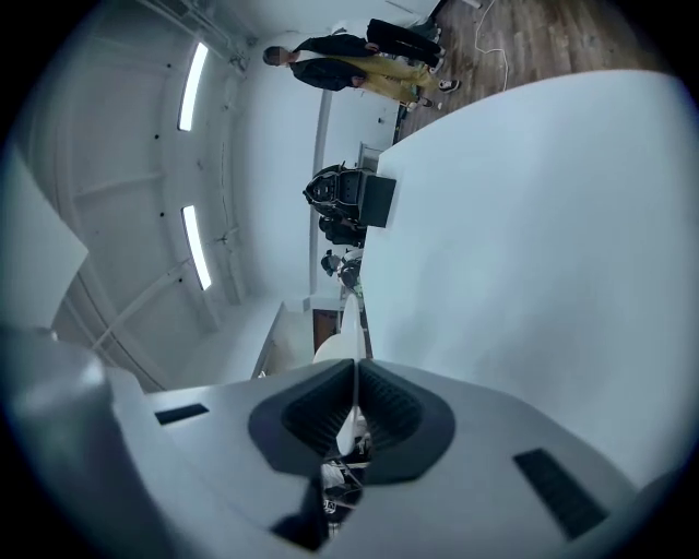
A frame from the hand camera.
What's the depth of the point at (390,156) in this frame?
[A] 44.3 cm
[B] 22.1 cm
A

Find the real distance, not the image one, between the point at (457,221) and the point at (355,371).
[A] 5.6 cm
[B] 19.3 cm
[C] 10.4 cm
B

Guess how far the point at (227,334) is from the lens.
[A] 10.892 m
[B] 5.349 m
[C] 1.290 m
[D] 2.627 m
D

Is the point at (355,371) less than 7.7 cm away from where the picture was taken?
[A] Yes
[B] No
B

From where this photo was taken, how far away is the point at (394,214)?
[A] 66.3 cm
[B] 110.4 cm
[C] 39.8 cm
C

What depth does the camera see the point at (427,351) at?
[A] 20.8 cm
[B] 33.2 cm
A

